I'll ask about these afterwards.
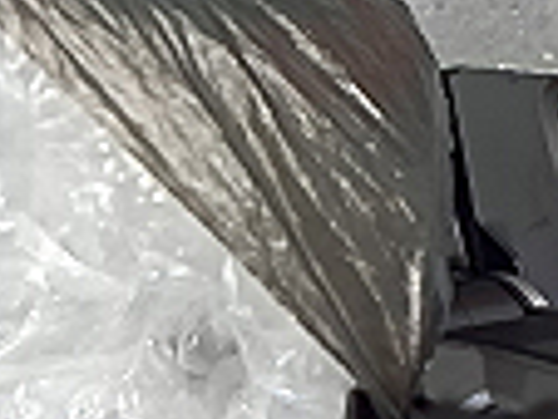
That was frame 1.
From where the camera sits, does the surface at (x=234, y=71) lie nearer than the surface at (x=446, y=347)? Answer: yes
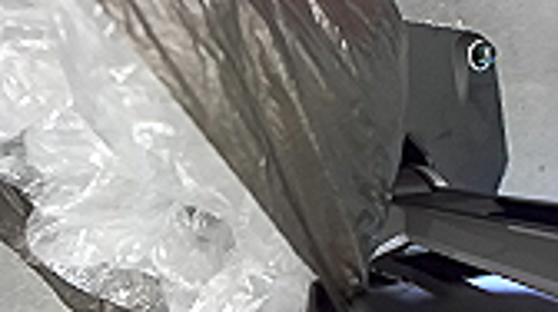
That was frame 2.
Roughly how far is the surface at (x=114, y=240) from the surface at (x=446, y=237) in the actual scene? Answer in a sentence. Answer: In the real scene, the surface at (x=114, y=240) and the surface at (x=446, y=237) are separated by 23.9 cm, point to point.
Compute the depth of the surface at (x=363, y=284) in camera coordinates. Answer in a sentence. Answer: From the look of it, the surface at (x=363, y=284) is 12.2 cm from the camera.
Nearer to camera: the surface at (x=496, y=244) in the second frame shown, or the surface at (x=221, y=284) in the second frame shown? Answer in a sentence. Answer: Of the surface at (x=496, y=244) in the second frame shown and the surface at (x=221, y=284) in the second frame shown, the lower depth value goes to the surface at (x=221, y=284) in the second frame shown.
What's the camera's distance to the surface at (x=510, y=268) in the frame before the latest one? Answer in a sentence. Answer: The camera sees the surface at (x=510, y=268) in the frame before the latest one at a depth of 48.3 cm.
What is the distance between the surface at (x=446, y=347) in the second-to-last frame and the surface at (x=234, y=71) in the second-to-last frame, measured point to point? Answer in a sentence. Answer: A straight line from the surface at (x=446, y=347) in the second-to-last frame to the surface at (x=234, y=71) in the second-to-last frame would be 27.0 cm long.
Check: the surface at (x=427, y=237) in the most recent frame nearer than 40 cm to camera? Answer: yes
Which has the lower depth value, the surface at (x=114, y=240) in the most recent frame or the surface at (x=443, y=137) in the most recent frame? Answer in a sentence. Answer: The surface at (x=114, y=240) in the most recent frame and the surface at (x=443, y=137) in the most recent frame differ in depth, and the closer of them is the surface at (x=114, y=240) in the most recent frame.
